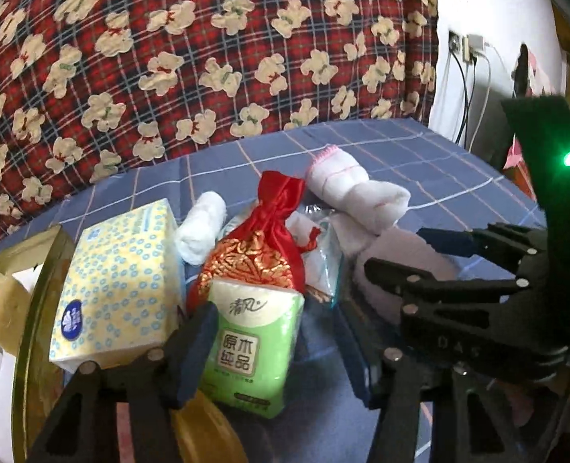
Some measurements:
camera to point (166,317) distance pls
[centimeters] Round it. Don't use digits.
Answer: eleven centimetres
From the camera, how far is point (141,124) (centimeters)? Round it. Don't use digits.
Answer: thirty-two centimetres
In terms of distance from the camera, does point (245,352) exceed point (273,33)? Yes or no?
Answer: no
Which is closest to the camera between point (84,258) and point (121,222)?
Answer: point (84,258)
